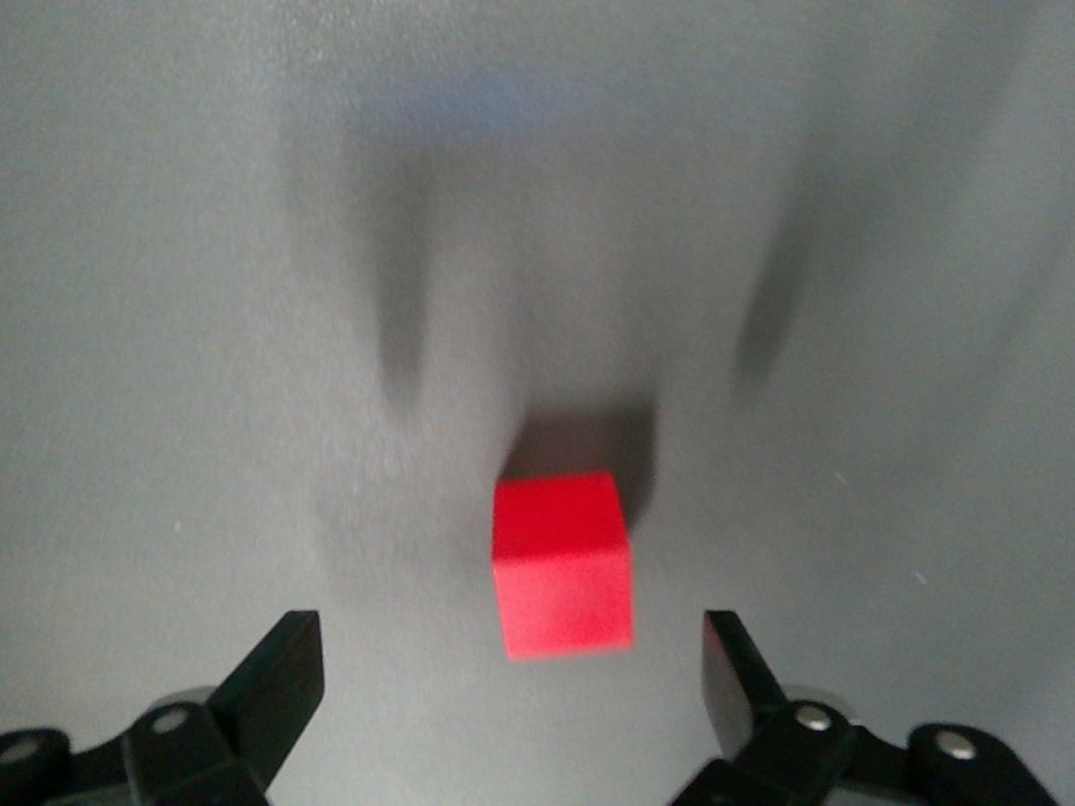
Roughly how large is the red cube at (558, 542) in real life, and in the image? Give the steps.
Real size ~ 4.7 cm
Endpoints: (553, 478), (569, 651)
Size in pixels = sqrt((569 - 553)**2 + (651 - 478)**2) = 174 px
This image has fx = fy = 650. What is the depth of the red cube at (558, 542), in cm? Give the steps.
Distance = focal length * real size / size in pixels = 650 * 4.7 / 174 = 17.6 cm
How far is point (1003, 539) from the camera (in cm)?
20.8
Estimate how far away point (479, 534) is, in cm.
19.9
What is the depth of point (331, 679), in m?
0.226
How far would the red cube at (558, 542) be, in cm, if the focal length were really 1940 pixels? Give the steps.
Distance = focal length * real size / size in pixels = 1940 * 4.7 / 174 = 52.4 cm
